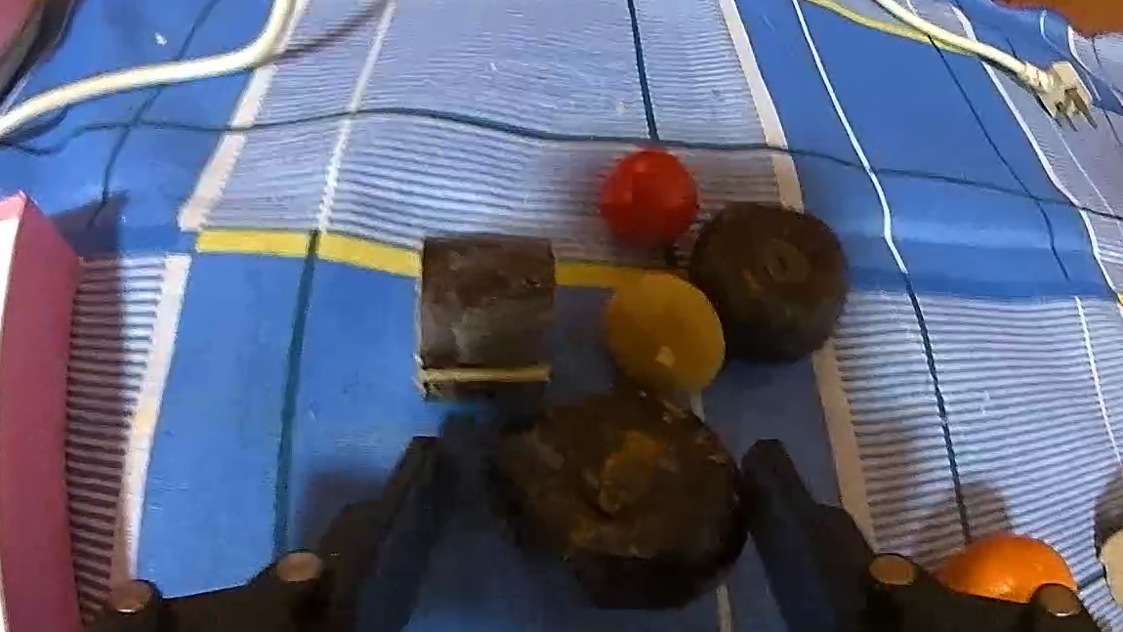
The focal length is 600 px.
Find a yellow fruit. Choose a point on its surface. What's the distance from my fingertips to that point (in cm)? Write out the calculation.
Where the fingertips would meet: pixel (594, 447), depth ≈ 13.1 cm
Yellow fruit: pixel (665, 333), depth ≈ 12.9 cm
Forward = object depth - fingertip depth = 12.9 - 13.1 = -0.2 cm
Right of the fingertips ≈ 1.5 cm
Down from the fingertips ≈ -2.6 cm
Distance = √(forward² + right² + down²) = √((-0.2)² + 1.5² + (-2.6)²) = 3.0 cm
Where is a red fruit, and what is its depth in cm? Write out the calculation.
Position in the image: (647, 193)
Edge pixels: (622, 157), (674, 244)
Apparent size = √((674 - 622)² + (244 - 157)²) = 101 px
Physical size ≈ 2.6 cm
Depth = focal length · physical size / apparent size = 600 · 2.6 / 101 = 15.4 cm
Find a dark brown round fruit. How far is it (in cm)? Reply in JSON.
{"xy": [621, 504], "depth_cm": 10.0}
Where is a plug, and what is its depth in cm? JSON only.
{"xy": [1065, 94], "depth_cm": 24.9}
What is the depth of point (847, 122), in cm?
20.5
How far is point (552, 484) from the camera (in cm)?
10.2
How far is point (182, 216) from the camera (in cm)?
13.3
